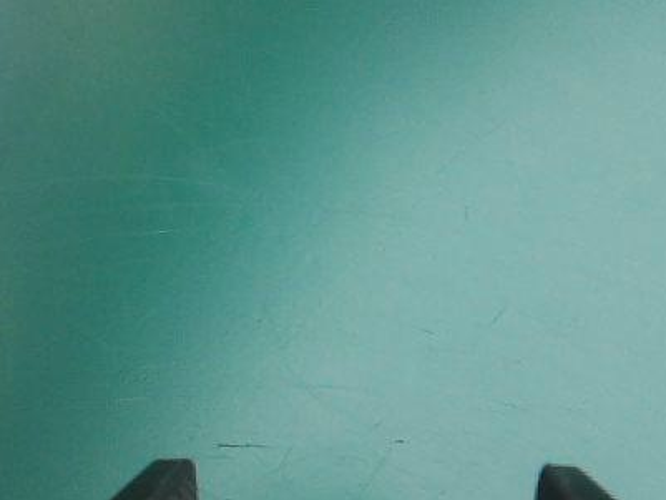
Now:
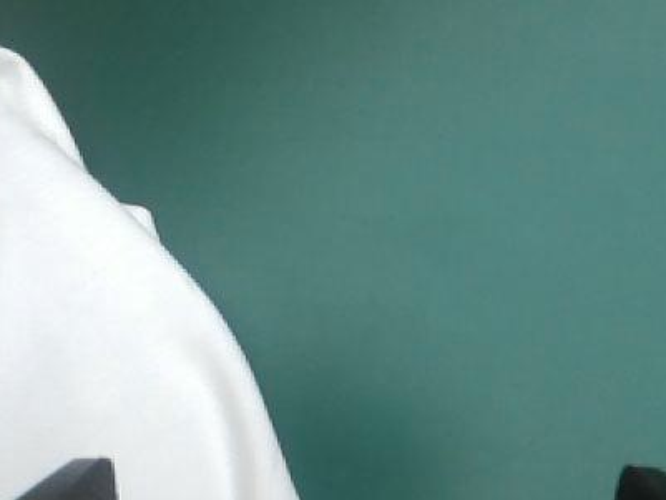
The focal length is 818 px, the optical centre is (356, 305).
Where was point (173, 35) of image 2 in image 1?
out of view
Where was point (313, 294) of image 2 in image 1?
[512, 60]
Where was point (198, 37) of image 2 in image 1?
out of view
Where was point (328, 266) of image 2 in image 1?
[523, 46]
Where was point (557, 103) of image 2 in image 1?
out of view
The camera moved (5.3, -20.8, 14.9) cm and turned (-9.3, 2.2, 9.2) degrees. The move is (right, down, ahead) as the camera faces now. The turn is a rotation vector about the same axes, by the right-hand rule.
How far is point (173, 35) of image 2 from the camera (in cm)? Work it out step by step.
Same point in image 1: out of view, so can't triangulate
Depth by eye ~ 27.1 cm
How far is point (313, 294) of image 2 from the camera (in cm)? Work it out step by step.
Same point in image 1: (512, 60)
Lens distortion: small
Corrected for the turn = (512, 60) rotated by (9.3, -2.2, -9.2) degrees = (434, -112)
Parallax in y = -112 - 294 = -406 px
Pixels from centre = -112 - 305 = -417 px
Depth = (focal length * move down - pixels from centre * move ahead) / parallax = (818 * (-20.8) - (-417) * 14.9) / (-406) = (-17014.4 - (-6213.3)) / (-406) = -10801.1 / (-406) = 26.6 cm
